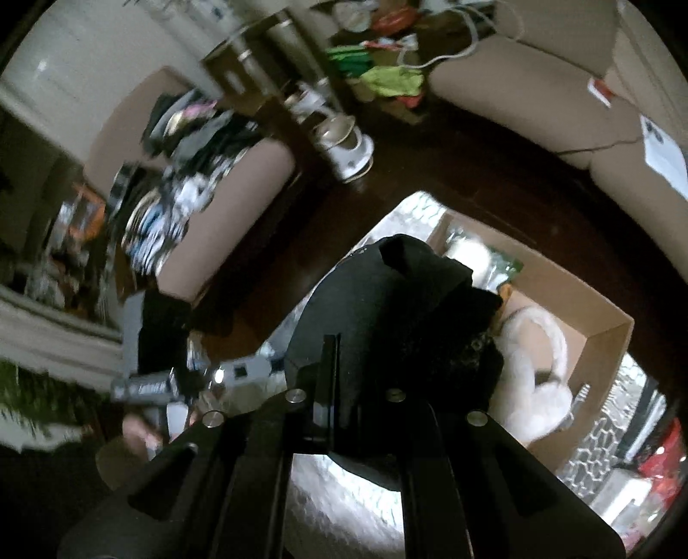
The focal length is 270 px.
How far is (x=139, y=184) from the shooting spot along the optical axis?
2.317 feet

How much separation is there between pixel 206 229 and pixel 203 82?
874mm

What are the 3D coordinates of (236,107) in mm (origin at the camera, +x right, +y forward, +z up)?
(-395, 787, 649)

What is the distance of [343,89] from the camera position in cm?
112.0

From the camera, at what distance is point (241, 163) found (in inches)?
33.62

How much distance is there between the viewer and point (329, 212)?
115.4 cm

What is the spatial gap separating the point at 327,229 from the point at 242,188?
416mm

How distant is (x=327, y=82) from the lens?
98.9 cm

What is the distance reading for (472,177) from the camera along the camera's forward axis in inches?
37.54

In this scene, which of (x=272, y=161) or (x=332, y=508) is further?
(x=272, y=161)

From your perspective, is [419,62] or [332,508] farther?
[419,62]

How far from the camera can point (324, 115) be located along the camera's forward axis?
108.9cm

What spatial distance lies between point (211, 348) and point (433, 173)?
1305 millimetres

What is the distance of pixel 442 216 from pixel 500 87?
71.9 centimetres

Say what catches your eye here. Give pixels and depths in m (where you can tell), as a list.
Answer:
- white earmuffs (542, 379): 0.355 m
- cardboard box (602, 340)

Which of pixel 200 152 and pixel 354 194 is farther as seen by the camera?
pixel 354 194

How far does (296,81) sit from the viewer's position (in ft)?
3.593

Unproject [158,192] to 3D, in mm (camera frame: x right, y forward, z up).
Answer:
(-668, 763, 322)
